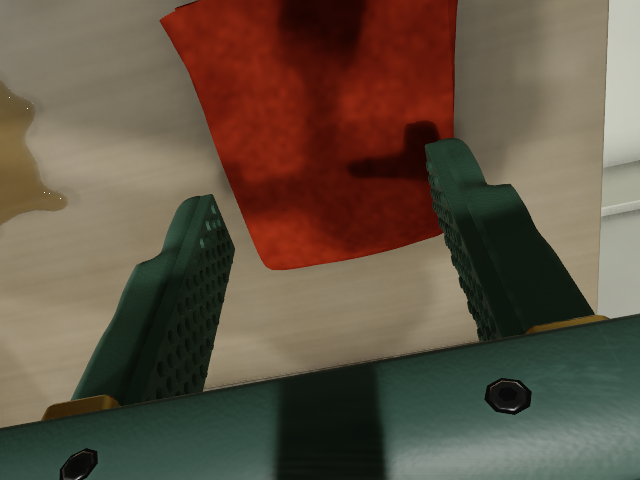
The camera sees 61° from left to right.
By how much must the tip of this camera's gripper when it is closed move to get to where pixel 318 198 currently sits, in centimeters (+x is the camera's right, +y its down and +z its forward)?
(-0.2, -0.4, 5.0)

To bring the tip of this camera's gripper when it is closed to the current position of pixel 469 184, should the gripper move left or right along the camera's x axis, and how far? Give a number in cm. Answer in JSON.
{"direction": "right", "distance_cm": 3.2}

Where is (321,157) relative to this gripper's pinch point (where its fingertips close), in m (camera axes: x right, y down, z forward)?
(-0.001, -0.018, 0.043)

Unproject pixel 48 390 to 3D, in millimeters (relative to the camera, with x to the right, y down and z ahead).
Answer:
(-149, 83, 296)

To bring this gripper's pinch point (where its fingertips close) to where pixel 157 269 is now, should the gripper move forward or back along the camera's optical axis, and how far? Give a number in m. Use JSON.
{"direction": "back", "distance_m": 0.031}

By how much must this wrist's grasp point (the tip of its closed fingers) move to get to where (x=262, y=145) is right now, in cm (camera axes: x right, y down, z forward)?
(-2.2, -2.2, 4.1)

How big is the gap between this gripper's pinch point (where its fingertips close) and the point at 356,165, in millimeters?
47

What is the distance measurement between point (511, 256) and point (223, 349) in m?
0.21

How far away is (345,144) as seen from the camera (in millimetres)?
192

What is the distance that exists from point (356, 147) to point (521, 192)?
8.2 cm

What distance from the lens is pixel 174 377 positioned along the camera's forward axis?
0.341ft

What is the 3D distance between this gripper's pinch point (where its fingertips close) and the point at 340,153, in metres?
0.05

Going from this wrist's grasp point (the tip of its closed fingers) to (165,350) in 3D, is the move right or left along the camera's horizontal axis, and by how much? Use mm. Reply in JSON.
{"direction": "left", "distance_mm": 31}

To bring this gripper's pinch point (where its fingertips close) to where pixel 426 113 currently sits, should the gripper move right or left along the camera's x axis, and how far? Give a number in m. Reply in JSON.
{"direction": "right", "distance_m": 0.034}

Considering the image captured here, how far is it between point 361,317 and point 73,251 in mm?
138

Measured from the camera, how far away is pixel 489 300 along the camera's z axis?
0.09 m

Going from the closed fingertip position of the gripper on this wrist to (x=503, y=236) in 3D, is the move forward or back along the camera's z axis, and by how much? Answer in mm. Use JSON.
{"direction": "back", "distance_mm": 52}

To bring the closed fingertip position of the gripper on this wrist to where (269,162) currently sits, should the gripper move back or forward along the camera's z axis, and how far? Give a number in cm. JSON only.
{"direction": "forward", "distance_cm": 4.4}

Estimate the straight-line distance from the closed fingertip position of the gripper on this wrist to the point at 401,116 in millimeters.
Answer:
50

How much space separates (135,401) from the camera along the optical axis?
90 millimetres
